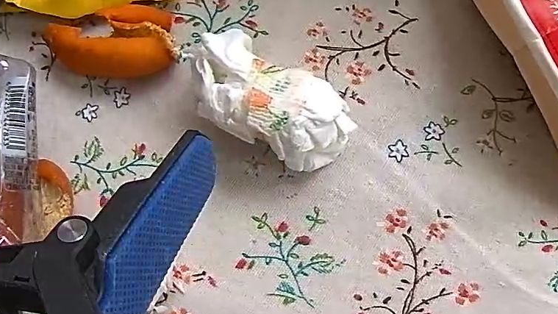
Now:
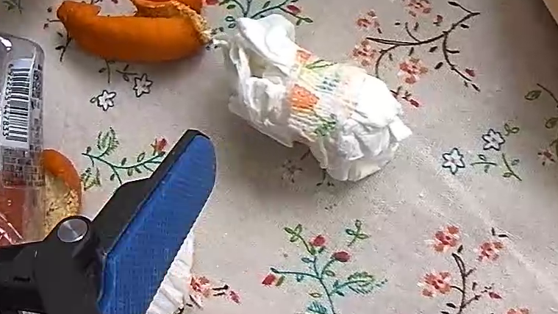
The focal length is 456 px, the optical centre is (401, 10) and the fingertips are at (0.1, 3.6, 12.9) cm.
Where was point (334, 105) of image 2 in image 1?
[286, 103]
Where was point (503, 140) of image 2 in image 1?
[442, 130]
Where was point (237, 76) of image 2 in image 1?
[203, 83]
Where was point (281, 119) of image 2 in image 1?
[241, 118]
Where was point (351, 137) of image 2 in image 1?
[302, 131]
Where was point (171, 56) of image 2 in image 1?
[146, 71]
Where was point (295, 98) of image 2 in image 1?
[252, 100]
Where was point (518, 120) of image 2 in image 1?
[456, 112]
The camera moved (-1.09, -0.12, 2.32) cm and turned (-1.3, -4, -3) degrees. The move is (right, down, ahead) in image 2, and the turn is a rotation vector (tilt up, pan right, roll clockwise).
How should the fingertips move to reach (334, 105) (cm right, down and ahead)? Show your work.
Same point in image 1: (286, 103)
Lens distortion: too large to triangulate
Estimated depth ≈ 13.4 cm
Right of the camera = (x - centre x) * depth / focal length = (334 - 401) * 13.4 / 456 = -2.0 cm
Down from the camera = (y - centre y) * depth / focal length = (105 - 10) * 13.4 / 456 = 2.8 cm
Offset = (right, down, depth) - fingertips = (-2.0, 2.8, 13.4) - (0.1, 3.6, 12.9) = (-2.1, -0.8, 0.5) cm
Would the fingertips close on that exact spot? maybe
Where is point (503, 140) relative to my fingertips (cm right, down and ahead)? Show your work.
Same point in image 1: (442, 130)
Lens distortion: too large to triangulate
Estimated depth ≈ 17.2 cm
Right of the camera ≈ 4.0 cm
Down from the camera ≈ 5.1 cm
Offset = (right, down, depth) - fingertips = (4.0, 5.1, 17.2) - (0.1, 3.6, 12.9) = (3.9, 1.5, 4.3) cm
Would the fingertips close on that exact spot? no
